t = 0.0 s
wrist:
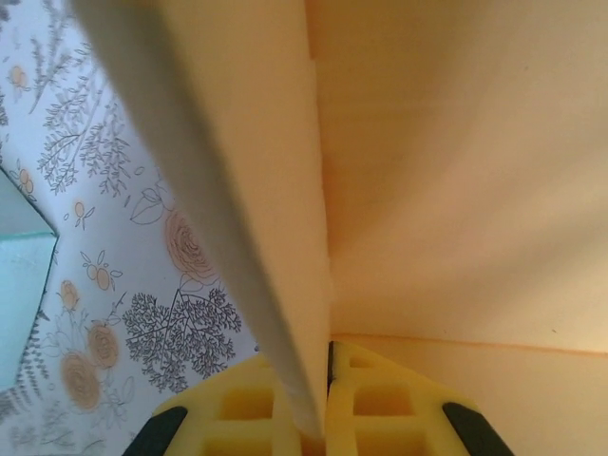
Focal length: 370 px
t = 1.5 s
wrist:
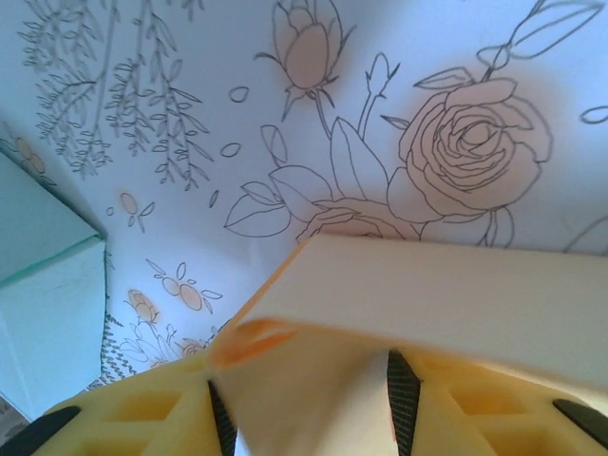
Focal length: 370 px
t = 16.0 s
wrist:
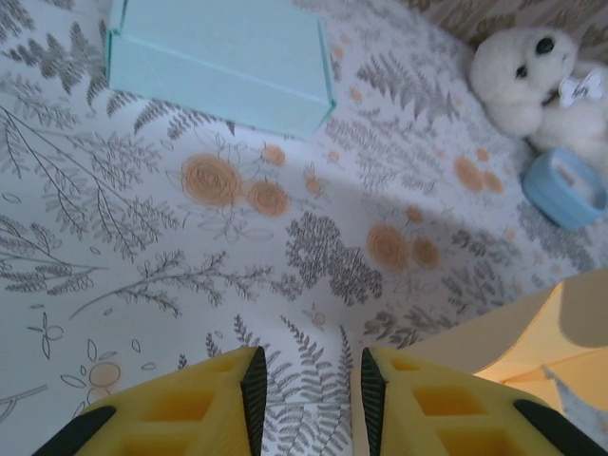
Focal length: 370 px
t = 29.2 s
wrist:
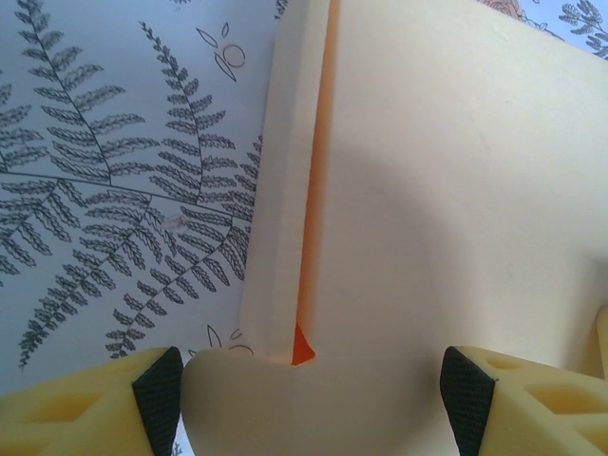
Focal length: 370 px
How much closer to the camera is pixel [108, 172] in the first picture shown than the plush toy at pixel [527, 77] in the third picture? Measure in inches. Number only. 9.8
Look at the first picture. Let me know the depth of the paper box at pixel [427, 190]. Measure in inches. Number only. 4.5
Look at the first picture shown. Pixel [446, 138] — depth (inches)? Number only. 4.3
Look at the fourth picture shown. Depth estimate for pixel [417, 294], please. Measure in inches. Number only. 3.9
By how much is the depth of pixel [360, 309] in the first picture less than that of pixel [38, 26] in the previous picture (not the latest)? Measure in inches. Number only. 4.2
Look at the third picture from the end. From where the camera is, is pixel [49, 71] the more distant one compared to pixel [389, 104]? yes
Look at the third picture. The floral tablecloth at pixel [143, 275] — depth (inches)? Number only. 8.0
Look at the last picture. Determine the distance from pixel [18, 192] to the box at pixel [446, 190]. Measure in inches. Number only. 4.6
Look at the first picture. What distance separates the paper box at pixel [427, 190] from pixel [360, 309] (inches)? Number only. 1.8
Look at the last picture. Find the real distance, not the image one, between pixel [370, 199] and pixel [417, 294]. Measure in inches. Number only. 1.1
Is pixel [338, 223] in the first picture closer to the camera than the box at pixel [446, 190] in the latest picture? no
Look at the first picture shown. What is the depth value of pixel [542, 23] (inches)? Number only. 3.7
